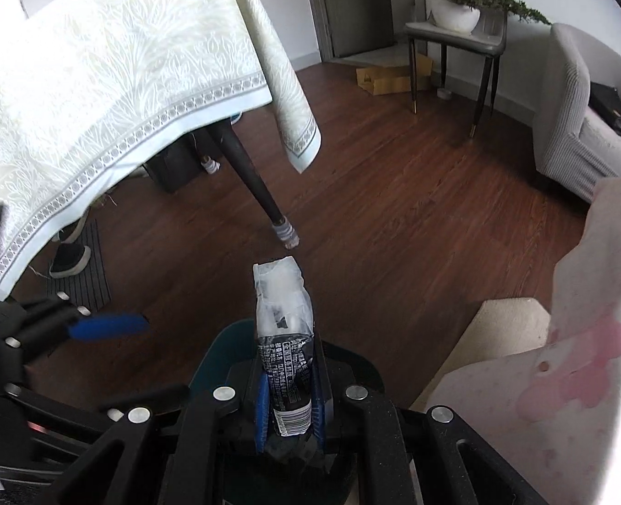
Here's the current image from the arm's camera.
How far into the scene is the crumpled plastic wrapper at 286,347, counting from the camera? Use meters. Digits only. 0.088
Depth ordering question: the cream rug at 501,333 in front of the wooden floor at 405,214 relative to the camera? yep
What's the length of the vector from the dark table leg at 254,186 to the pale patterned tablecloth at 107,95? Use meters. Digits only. 0.386
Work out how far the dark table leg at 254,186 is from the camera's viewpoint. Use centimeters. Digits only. 60.1
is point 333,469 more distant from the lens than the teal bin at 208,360 yep
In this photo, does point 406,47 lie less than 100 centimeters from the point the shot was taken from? nope
